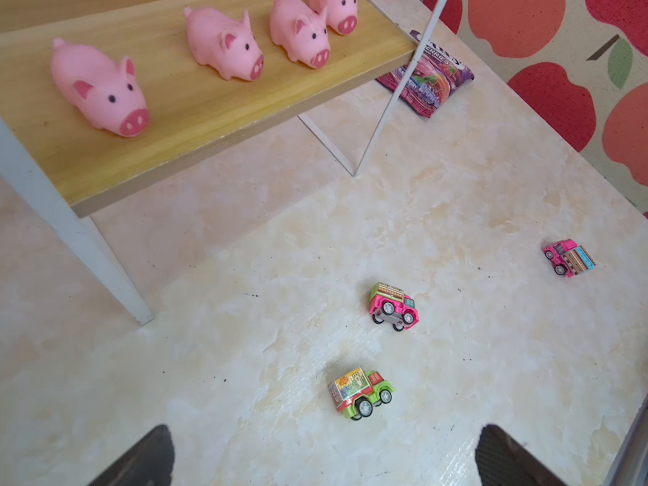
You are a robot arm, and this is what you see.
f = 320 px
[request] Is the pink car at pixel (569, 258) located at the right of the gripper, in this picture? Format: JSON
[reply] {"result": true}
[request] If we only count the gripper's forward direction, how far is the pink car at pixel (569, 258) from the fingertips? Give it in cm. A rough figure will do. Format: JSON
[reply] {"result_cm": 29}
